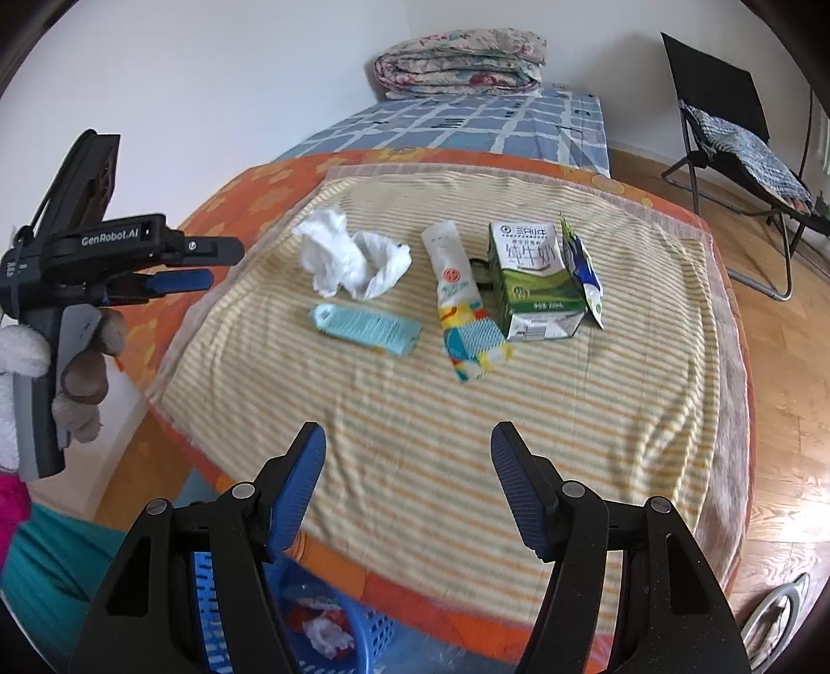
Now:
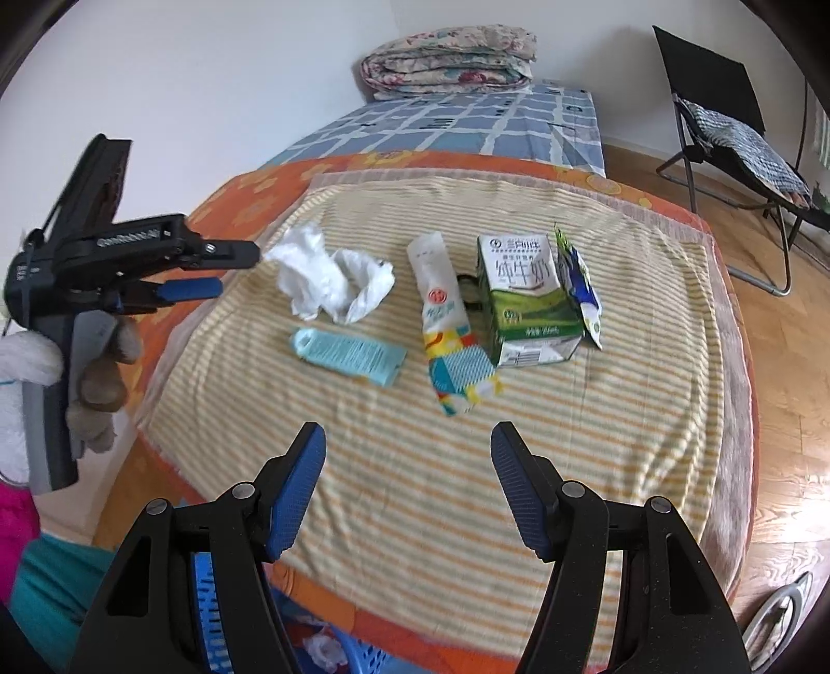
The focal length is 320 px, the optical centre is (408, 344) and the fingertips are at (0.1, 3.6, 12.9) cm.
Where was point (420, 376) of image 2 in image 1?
[434, 348]
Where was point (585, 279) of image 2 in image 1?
[588, 263]
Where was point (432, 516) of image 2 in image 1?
[446, 477]
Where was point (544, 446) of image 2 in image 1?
[550, 412]
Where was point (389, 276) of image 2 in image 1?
[407, 257]
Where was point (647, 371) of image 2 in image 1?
[646, 351]
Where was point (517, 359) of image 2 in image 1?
[525, 333]
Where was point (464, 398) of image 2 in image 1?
[476, 364]
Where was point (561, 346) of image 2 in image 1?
[565, 321]
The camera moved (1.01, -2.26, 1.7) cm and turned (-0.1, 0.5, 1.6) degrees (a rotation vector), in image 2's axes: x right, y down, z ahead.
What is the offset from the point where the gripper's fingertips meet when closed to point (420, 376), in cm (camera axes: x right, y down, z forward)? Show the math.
Match in image 1: (434, 348)
Lens distortion: small
With the camera's turn undone = (434, 348) rotated by (0.1, -0.5, -1.6) degrees = (431, 347)
Disparity in y = 347 - 376 = -29 px
Pixels from centre = 347 - 344 = 3 px
Depth = (focal length * move down - pixels from centre * move ahead) / disparity = (320 * (-2.26) - 3 * 1.7) / (-29) = (-723.2 - 5.1) / (-29) = -728.3 / (-29) = 25.1 cm
Right of the camera = (x - centre x) * depth / focal length = (420 - 408) * 25.1 / 320 = 0.9 cm
Down from the camera = (y - centre y) * depth / focal length = (376 - 344) * 25.1 / 320 = 2.5 cm
Offset = (right, down, depth) - fingertips = (0.9, 2.5, 25.1) - (0.1, 3.6, 12.9) = (0.8, -1.1, 12.2) cm
Between the fingers? no
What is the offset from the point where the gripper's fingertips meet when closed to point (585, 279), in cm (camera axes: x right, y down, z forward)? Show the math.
Match in image 1: (588, 263)
Lens distortion: too large to triangulate
Depth by eye ≈ 21.4 cm
Right of the camera ≈ 13.5 cm
Down from the camera ≈ -5.0 cm
Offset = (right, down, depth) - fingertips = (13.5, -5.0, 21.4) - (0.1, 3.6, 12.9) = (13.4, -8.6, 8.5) cm
Between the fingers? no
